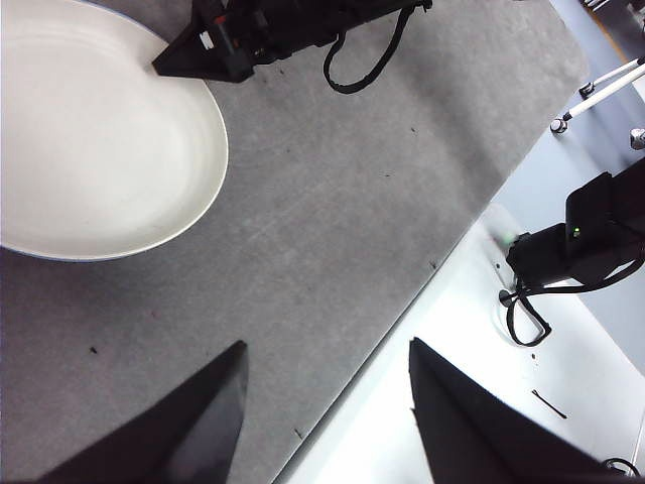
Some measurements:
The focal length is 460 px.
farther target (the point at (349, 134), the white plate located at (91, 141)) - the point at (349, 134)
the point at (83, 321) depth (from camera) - 30cm
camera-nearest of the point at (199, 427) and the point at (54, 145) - the point at (199, 427)
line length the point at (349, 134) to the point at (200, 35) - 18cm
